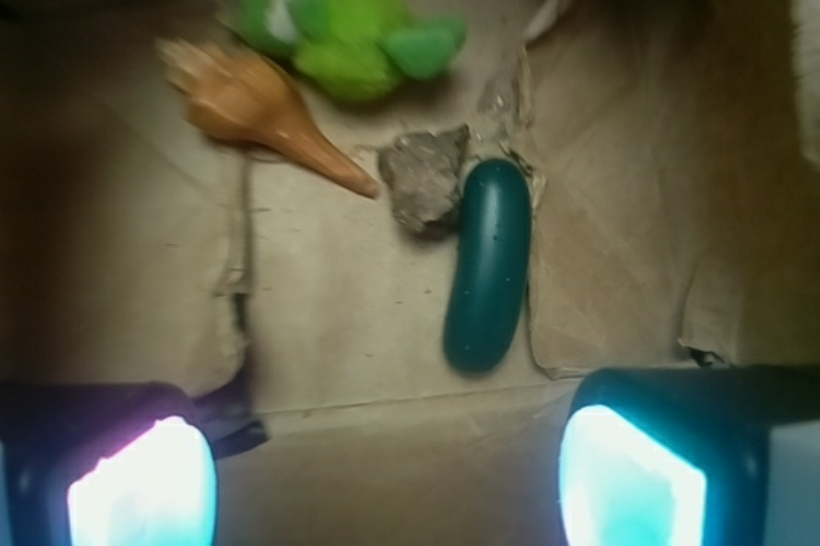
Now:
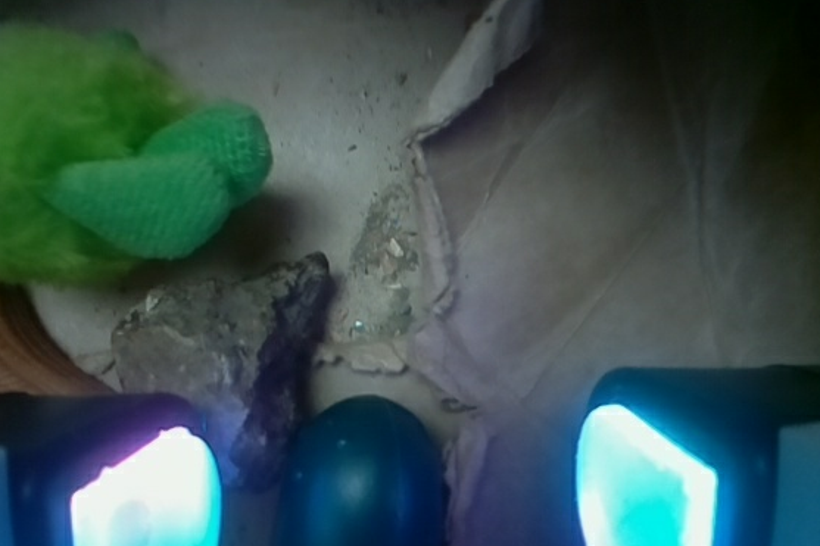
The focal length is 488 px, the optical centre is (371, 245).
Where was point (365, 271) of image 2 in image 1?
[484, 112]
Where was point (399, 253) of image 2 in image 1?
[501, 104]
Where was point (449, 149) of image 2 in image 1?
[533, 51]
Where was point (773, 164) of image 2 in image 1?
[680, 66]
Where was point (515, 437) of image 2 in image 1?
[556, 189]
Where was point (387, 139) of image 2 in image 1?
[496, 48]
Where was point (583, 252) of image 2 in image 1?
[590, 105]
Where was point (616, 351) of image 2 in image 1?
[604, 153]
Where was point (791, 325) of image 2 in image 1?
[688, 143]
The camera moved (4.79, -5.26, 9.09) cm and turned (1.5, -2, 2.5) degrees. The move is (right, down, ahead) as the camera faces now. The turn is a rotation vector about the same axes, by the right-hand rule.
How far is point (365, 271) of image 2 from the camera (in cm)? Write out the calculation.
Match in image 1: (484, 112)
Lens distortion: small
Without the rotation = (484, 112) rotated by (-1.5, 2, -2.5) degrees = (496, 119)
Shift in y = 119 − 271 = -152 px
Pixels from centre = 119 − 245 = -126 px
Depth = (focal length × move down − pixels from centre × move ahead) / shift = (488 × (-5.26) − (-126) × 9.09) / (-152) = (-2566.88 − (-1145.34)) / (-152) = -1421.54 / (-152) = 9.4 cm
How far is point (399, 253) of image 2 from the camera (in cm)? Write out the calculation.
Match in image 1: (501, 104)
Lens distortion: small
Without the rotation = (501, 104) rotated by (-1.5, 2, -2.5) degrees = (512, 111)
Shift in y = 111 − 253 = -142 px
Pixels from centre = 111 − 245 = -134 px
Depth = (focal length × move down − pixels from centre × move ahead) / shift = (488 × (-5.26) − (-134) × 9.09) / (-142) = (-2566.88 − (-1218.06)) / (-142) = -1348.82 / (-142) = 9.5 cm
